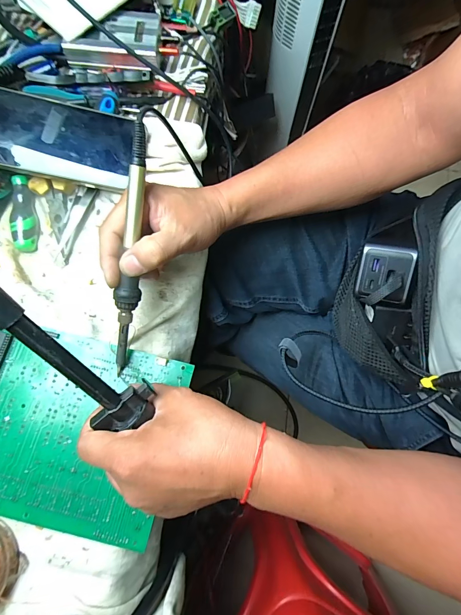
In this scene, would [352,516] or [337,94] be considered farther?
[337,94]

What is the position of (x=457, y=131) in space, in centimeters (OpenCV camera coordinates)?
(19.6, -15.2, 27.4)

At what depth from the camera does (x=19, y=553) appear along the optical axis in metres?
0.272

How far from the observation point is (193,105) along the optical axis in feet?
1.253

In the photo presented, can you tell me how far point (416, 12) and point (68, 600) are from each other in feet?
5.501

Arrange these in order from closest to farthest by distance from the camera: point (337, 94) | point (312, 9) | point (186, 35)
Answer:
point (186, 35)
point (312, 9)
point (337, 94)

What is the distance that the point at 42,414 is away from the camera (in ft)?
0.939

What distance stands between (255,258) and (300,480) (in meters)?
0.254

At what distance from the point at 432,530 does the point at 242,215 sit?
0.283 meters

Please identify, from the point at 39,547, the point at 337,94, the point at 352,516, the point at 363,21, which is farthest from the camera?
the point at 363,21

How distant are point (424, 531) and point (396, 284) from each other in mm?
179

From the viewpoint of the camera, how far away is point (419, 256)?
280 millimetres

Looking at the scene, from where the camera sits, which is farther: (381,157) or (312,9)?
(312,9)

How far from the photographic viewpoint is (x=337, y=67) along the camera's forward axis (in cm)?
114.3

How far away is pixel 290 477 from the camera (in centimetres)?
21.1

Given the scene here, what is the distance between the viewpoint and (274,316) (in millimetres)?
454

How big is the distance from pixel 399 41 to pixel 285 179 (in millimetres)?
1261

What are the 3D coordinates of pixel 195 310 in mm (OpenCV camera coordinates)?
(-38, 4, 348)

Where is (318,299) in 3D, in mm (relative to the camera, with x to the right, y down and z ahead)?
(115, -10, 412)

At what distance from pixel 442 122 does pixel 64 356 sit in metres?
0.357

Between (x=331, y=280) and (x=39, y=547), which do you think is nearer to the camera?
(x=39, y=547)

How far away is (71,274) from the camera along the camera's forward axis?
0.323m

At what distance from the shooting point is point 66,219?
32.3 cm
